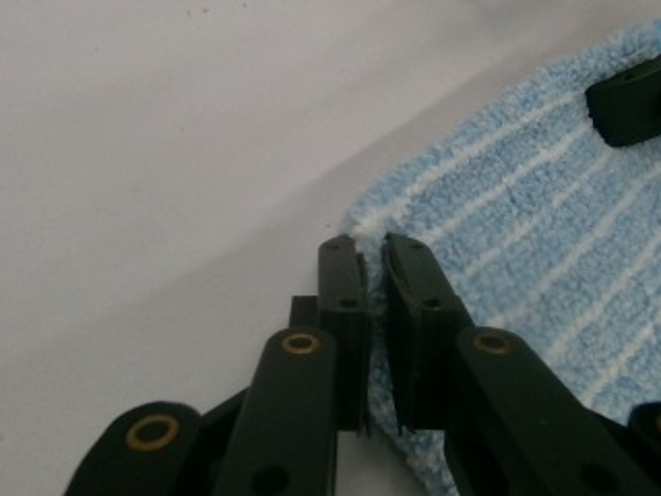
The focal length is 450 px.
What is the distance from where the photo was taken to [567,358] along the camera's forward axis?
4.43 inches

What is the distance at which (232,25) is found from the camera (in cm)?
16.4

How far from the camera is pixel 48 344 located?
105 mm

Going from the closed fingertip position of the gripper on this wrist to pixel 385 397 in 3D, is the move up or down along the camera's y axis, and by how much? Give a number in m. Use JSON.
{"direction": "down", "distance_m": 0.024}

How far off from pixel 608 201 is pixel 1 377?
0.180 m

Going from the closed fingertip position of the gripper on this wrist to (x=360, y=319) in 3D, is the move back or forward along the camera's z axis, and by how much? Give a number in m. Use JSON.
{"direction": "back", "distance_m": 0.037}

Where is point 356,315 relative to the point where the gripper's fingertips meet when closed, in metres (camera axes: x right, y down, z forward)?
(-0.004, 0.004, -0.037)

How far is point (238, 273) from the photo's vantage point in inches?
4.86

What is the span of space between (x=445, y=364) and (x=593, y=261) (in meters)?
0.083

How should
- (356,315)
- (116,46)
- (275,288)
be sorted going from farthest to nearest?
(116,46) → (275,288) → (356,315)

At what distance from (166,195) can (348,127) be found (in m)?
0.066

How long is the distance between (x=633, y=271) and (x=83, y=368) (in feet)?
0.508

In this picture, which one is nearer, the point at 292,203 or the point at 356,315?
the point at 356,315

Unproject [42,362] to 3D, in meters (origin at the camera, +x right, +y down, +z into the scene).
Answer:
(-0.067, 0.027, 0.103)

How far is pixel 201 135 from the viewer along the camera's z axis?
14.0 cm

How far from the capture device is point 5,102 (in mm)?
129

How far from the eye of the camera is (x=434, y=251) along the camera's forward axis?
0.389ft

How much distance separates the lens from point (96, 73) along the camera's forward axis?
14.1cm

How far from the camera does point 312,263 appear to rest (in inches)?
5.12

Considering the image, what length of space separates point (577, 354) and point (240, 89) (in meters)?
0.129

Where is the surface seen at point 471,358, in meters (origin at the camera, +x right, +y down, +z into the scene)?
(0.021, 0.016, 0.067)

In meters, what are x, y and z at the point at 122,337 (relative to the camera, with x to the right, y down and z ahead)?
(-0.051, 0.022, 0.109)

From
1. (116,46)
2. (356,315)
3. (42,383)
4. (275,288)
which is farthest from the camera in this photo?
(116,46)

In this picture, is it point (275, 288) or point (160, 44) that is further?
point (160, 44)

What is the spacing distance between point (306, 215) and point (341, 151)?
0.093 feet

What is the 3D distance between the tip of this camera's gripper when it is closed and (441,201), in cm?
3.3

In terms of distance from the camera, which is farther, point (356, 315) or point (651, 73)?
point (651, 73)
